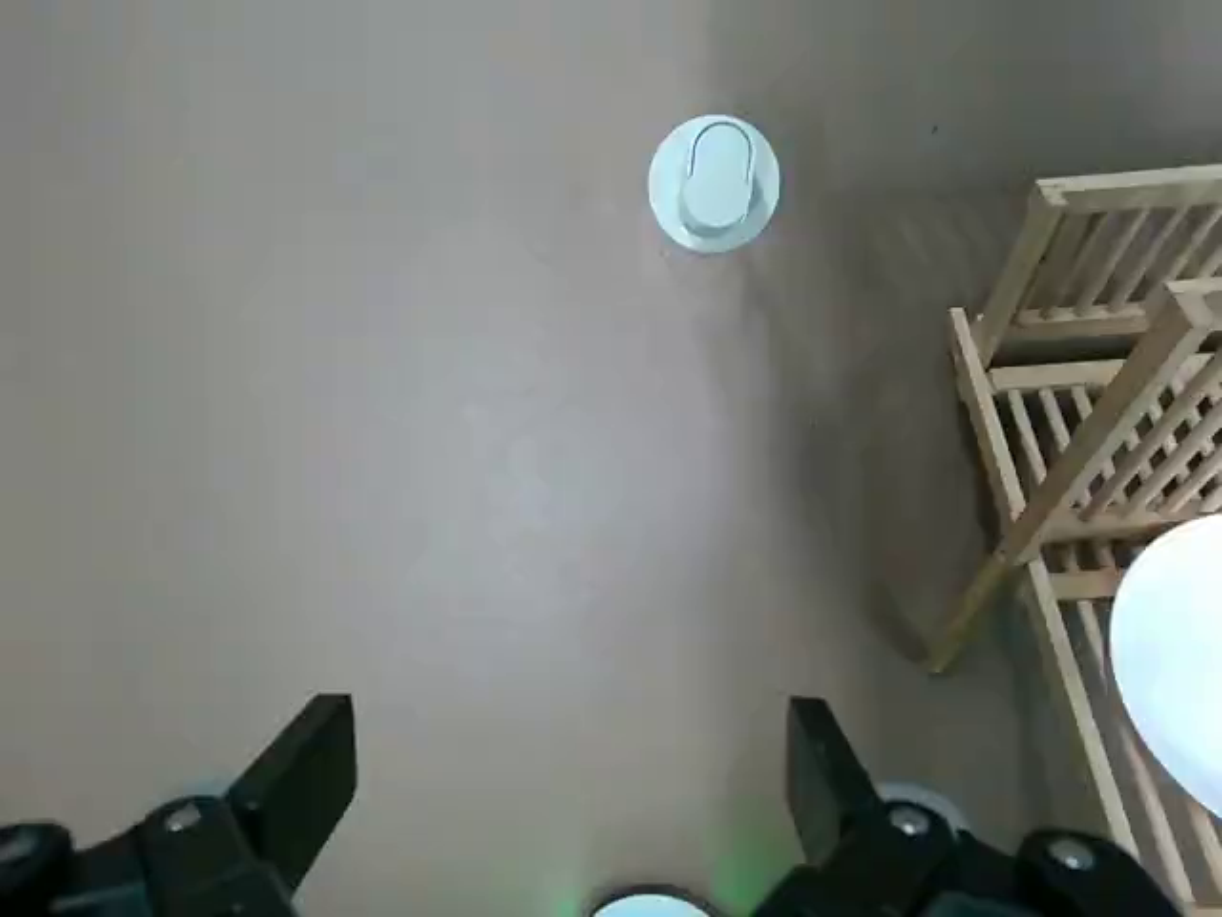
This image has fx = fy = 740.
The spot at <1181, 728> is 8.2 inches above the table.
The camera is 22.8 inches above the table.
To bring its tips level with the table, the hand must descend 17.4 inches.
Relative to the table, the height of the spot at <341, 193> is 0.0 inches.
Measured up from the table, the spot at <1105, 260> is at 2.7 inches.
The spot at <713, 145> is 9.4 inches above the table.
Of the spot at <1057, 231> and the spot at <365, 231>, the spot at <365, 231> is lower.
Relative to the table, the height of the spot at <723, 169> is 9.4 inches.
